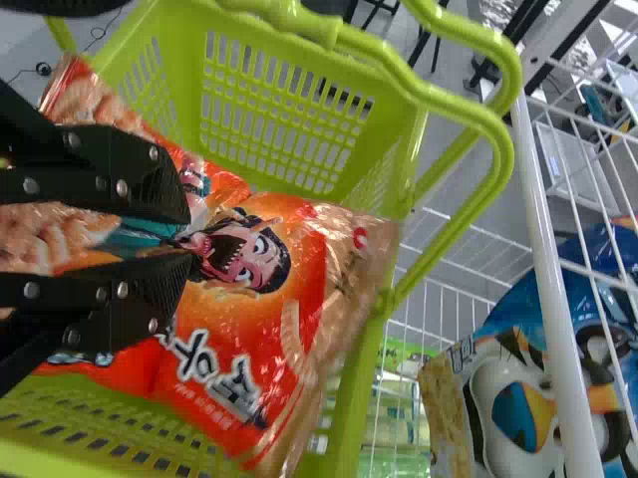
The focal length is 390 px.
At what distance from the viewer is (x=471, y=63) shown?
248.0cm

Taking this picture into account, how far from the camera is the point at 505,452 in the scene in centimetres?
32.2

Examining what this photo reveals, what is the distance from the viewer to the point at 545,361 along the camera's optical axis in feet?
1.089

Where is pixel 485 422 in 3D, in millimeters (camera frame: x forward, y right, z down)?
(347, 145, 166)

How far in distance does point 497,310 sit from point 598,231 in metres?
0.129

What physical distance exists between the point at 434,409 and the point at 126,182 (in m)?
0.399

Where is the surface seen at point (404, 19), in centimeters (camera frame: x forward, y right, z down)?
(245.3, 50.7, -137.2)

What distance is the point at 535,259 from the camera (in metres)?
0.206

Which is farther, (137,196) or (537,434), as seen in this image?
(537,434)

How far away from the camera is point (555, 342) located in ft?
0.569

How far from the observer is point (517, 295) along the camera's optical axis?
1.325 feet

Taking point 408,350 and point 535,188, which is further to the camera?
point 408,350

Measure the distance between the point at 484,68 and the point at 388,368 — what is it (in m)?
2.261

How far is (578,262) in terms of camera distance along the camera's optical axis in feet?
1.114

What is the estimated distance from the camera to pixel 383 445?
59.6 centimetres

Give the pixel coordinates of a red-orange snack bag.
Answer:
(298, 290)

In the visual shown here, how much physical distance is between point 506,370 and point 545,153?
197.3cm

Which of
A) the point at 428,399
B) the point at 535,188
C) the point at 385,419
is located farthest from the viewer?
the point at 385,419
